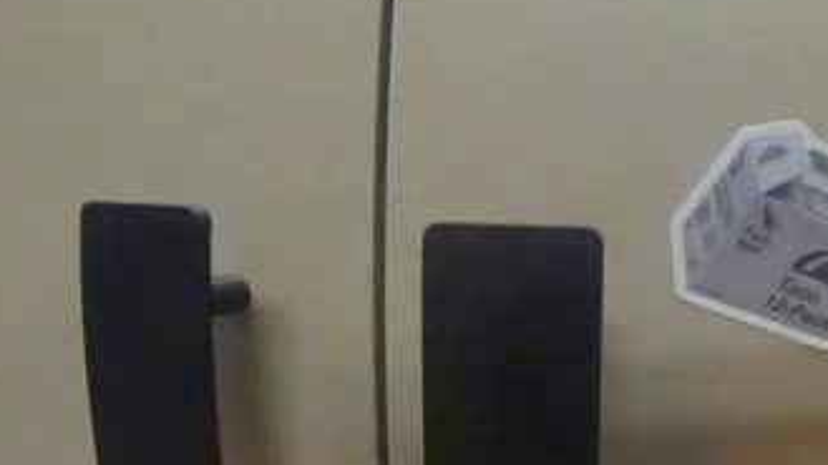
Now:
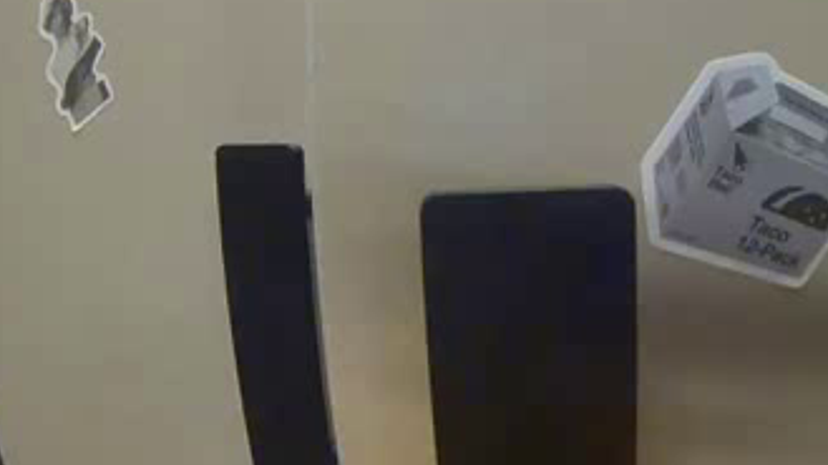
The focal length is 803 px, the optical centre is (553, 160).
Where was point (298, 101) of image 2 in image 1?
[192, 149]
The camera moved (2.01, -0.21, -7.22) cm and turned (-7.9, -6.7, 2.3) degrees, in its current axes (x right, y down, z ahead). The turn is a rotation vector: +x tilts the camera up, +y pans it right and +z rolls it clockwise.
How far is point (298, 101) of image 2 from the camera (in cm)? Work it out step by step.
In image 1: (192, 149)
Lens distortion: too large to triangulate
Depth by eye: about 24.0 cm
